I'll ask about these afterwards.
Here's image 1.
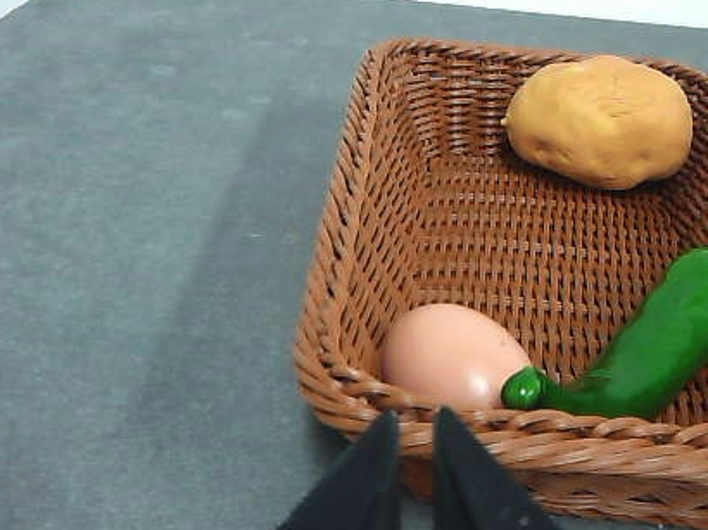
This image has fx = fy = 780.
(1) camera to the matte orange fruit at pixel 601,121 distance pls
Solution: ~37.8 cm
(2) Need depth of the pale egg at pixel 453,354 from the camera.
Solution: ~24.4 cm
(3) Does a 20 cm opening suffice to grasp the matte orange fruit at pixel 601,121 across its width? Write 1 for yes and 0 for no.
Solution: 1
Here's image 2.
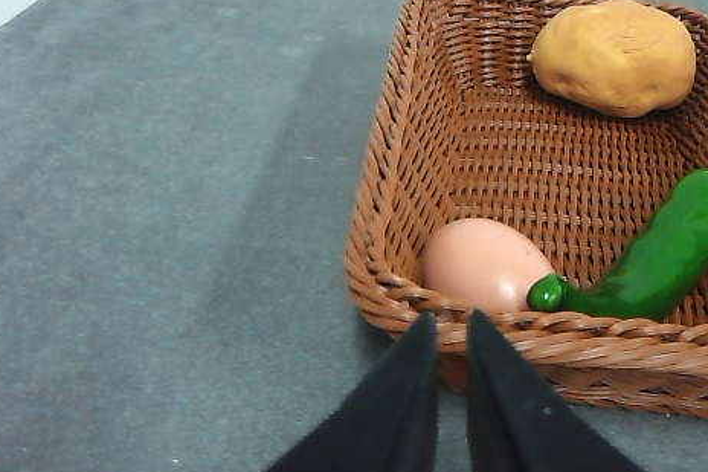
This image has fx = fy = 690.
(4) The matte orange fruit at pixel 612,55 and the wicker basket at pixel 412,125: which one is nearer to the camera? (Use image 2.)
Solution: The wicker basket
